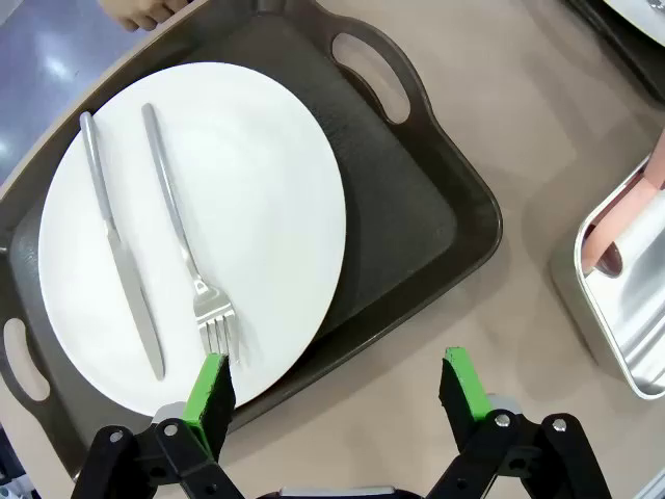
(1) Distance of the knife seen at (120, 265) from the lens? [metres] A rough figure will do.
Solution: 0.24
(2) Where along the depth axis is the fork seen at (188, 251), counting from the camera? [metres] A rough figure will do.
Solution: 0.24
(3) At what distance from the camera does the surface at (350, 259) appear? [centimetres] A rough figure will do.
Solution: 24
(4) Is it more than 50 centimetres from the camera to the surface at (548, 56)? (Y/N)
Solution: N
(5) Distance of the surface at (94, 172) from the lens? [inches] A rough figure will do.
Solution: 10
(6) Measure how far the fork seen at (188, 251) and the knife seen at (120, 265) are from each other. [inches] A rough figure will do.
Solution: 2
